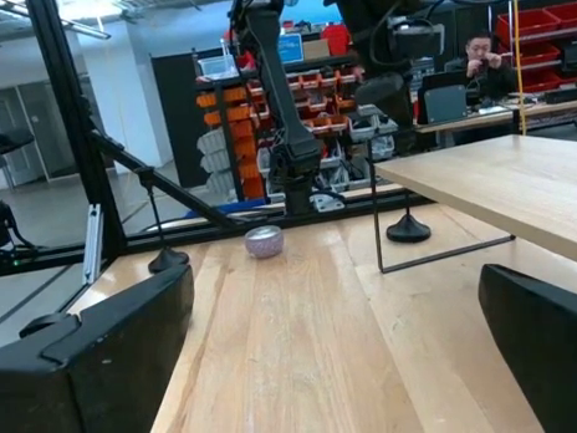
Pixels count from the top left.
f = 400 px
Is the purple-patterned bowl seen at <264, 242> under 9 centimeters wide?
yes
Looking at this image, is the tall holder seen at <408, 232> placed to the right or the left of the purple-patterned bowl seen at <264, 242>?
right
